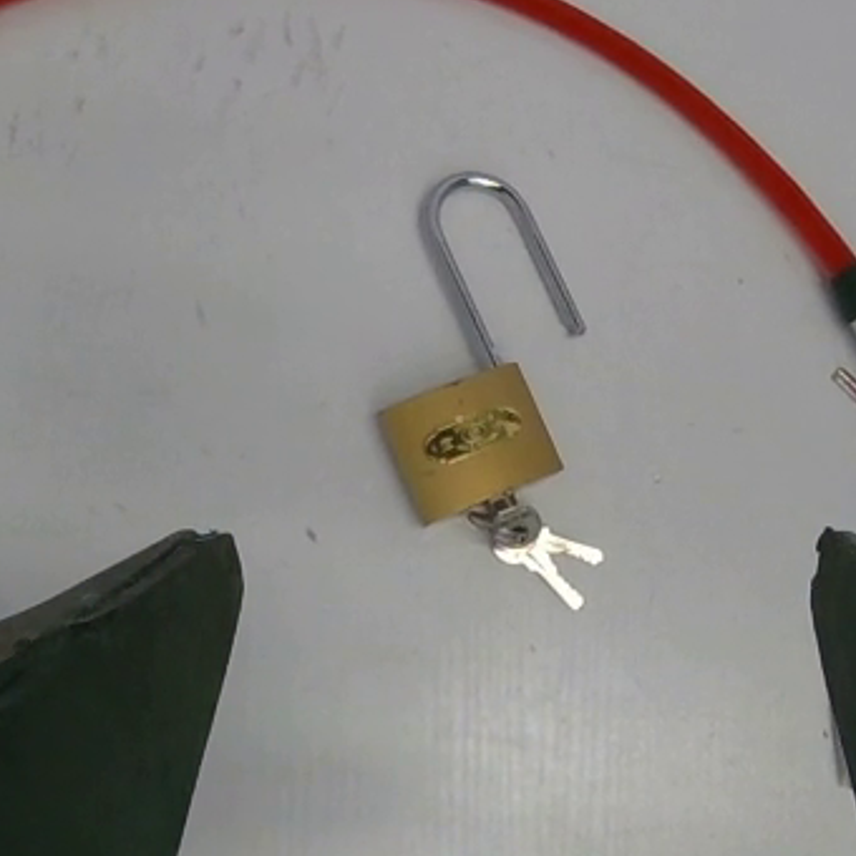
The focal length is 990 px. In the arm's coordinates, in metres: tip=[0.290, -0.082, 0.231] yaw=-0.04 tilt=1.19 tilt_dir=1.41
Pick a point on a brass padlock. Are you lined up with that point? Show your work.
Brass padlock: pixel (472, 441)
Spot straight below the gripper: (356, 655)
Gap right in the image: about 0.035 m
Gap up in the image: about 0.075 m
Image right, in the arm's axes = (cos(yaw), sin(yaw)) = (cos(-0.04), sin(-0.04)) = (0.999, -0.040)
Image up, in the arm's axes = (-sin(yaw), cos(yaw)) = (0.040, 0.999)
Move = gap right * image right + gap up * image up = 0.035 * (0.999, -0.040) + 0.075 * (0.040, 0.999) = (0.038, 0.074) m
Target = tip + move = (0.290, -0.082) + (0.038, 0.074) = (0.328, -0.008) m
Length of the move = sqrt(0.038^2 + 0.074^2) = 0.083 m
Lined up (within 0.02 m)? 0.083 >= 0.02, so no
